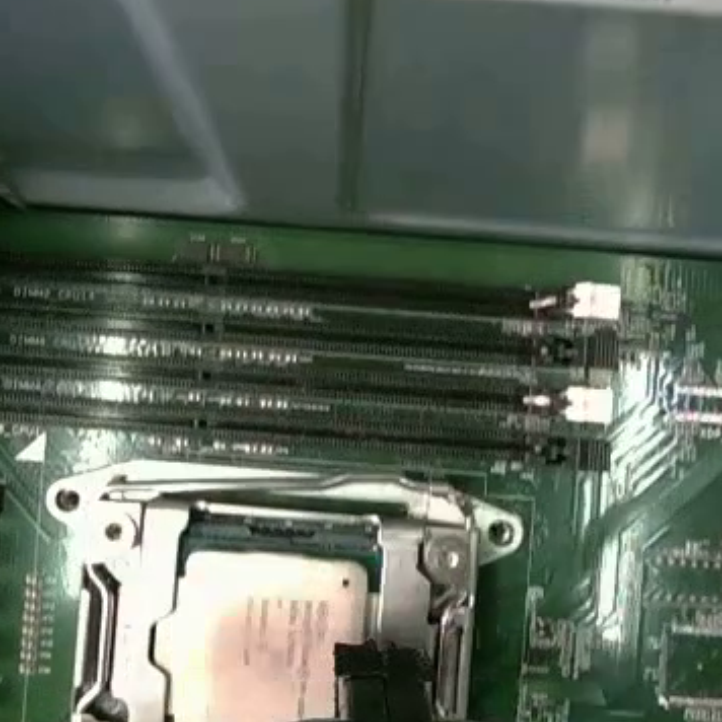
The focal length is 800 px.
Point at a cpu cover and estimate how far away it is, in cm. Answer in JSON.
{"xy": [295, 516], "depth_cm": 17.1}
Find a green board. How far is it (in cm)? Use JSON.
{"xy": [662, 562], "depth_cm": 17.4}
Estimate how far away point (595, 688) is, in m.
0.173
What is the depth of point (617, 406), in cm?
17.4
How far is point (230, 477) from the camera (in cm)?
17.3
